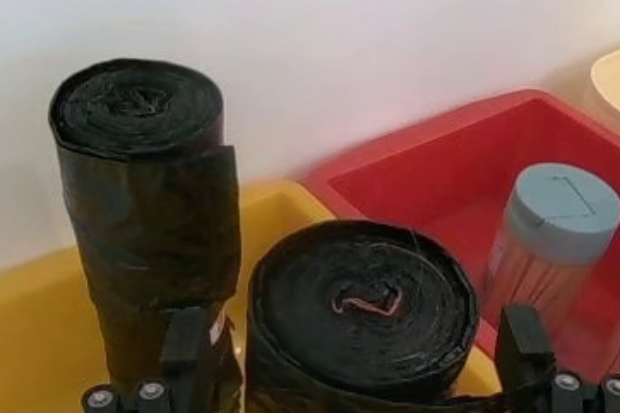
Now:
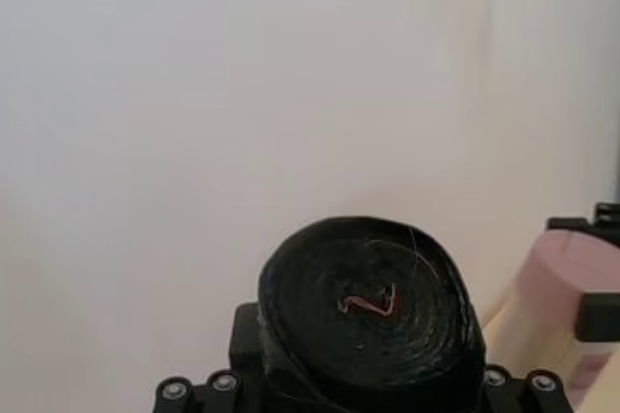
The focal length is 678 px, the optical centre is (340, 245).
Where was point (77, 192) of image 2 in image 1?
out of view
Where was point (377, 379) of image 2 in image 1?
moved
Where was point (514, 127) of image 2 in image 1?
out of view
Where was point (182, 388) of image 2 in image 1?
on the gripper
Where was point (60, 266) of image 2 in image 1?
out of view
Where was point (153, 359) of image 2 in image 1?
out of view
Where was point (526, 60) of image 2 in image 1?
out of view
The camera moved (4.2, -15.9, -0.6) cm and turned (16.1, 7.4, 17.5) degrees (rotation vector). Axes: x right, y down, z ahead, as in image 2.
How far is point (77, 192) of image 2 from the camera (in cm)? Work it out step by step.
Same point in image 1: out of view, so can't triangulate
Estimated depth ~ 24.7 cm
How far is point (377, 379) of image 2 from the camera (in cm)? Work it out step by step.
Same point in image 1: it moved, so can't triangulate
Estimated depth ~ 14.3 cm
